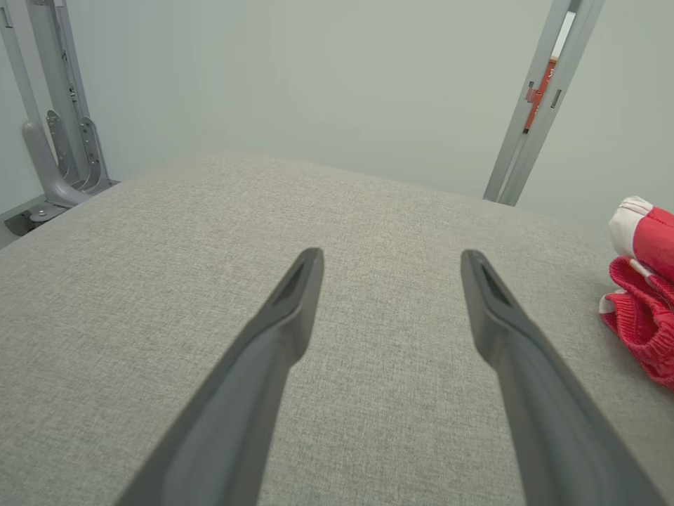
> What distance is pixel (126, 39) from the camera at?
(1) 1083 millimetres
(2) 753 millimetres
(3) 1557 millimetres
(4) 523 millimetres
2
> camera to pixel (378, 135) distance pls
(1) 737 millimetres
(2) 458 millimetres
1
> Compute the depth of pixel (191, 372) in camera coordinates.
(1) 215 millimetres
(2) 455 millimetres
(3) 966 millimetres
1
